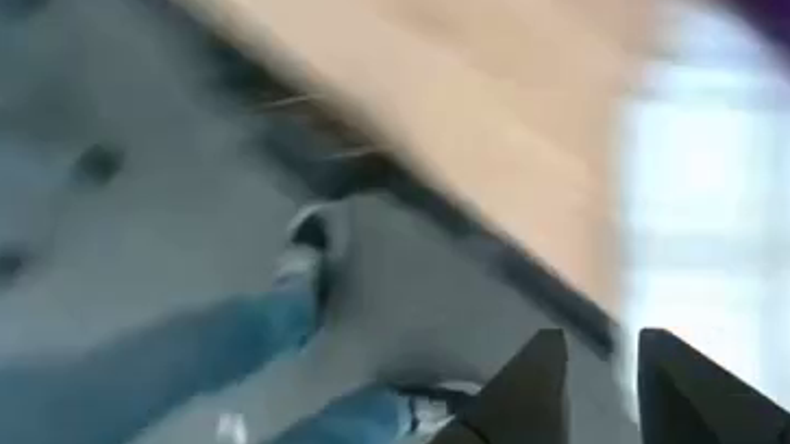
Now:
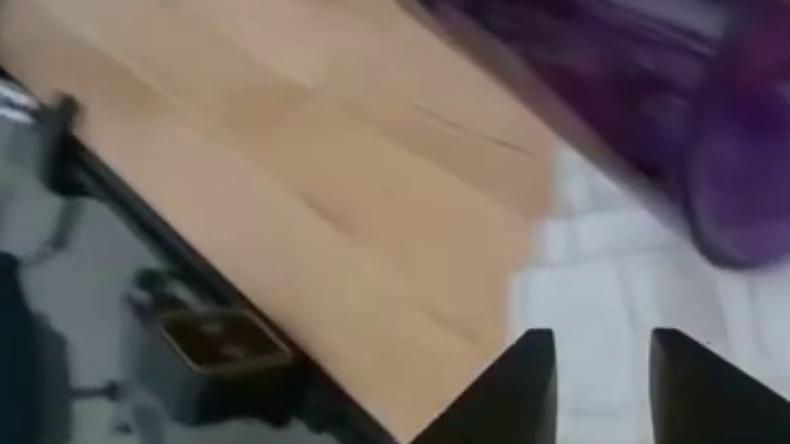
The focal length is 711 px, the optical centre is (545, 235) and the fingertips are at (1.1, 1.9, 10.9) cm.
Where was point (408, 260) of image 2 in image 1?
[502, 69]
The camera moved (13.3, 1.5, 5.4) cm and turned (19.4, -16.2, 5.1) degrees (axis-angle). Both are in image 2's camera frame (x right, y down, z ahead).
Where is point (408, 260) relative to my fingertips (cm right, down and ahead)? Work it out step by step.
Same point in image 1: (502, 69)
Lens distortion: small
Corrected for the turn = (502, 69) rotated by (-19.4, 16.2, -5.1) degrees = (702, 309)
Parallax in x = 702 − 408 = 294 px
Pixels from centre = 702 − 545 = 157 px
Depth = (focal length × move right − pixels from centre × move ahead) ÷ parallax = (711 × 13.3 − 157 × 5.4) ÷ 294 = (9456.3 − 847.8) ÷ 294 = 8608.5 ÷ 294 = 29.3 cm
Right of the camera = (x − centre x) × depth ÷ focal length = (408 − 545) × 29.3 ÷ 711 = -5.6 cm
Down from the camera = (y − centre y) × depth ÷ focal length = (260 − 235) × 29.3 ÷ 711 = 1.0 cm
Offset = (right, down, depth) − fingertips = (-5.6, 1.0, 29.3) − (1.1, 1.9, 10.9) = (-6.7, -0.9, 18.4) cm
If I closed now, would that point be between the fingertips? no
